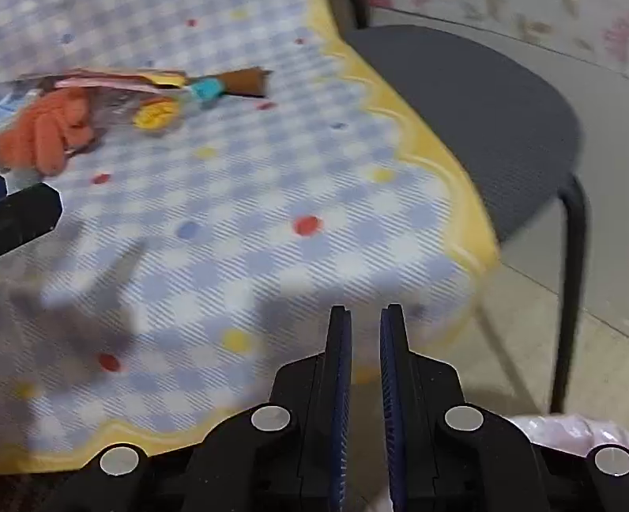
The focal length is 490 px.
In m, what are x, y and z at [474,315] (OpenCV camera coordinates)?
(0.257, 0.100, 0.759)

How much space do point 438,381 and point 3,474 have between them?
0.320 m

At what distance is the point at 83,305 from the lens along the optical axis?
0.255 m

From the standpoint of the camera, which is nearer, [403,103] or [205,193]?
[205,193]

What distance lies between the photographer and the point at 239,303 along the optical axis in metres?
0.254

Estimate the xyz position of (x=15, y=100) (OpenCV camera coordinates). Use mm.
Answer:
(-324, -153, 429)

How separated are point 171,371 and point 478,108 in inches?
10.46

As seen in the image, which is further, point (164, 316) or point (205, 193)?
point (205, 193)

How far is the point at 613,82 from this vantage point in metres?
0.454

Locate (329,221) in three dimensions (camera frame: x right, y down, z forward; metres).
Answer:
(0.008, -0.019, 0.271)

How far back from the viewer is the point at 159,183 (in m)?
0.327

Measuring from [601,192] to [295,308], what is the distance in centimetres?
50.2

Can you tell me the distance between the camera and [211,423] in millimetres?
279

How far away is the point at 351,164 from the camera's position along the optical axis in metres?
0.303

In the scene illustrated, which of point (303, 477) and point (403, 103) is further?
point (403, 103)

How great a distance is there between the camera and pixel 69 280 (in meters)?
0.263

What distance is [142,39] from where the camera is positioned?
48.4 centimetres

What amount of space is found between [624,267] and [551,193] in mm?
430

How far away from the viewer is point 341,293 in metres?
0.256

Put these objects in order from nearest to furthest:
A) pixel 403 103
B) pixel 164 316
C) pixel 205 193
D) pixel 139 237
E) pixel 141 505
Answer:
pixel 141 505
pixel 164 316
pixel 139 237
pixel 205 193
pixel 403 103

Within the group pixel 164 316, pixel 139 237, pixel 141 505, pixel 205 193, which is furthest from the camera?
pixel 205 193

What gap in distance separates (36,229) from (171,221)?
0.443 feet

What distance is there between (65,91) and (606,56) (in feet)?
1.864
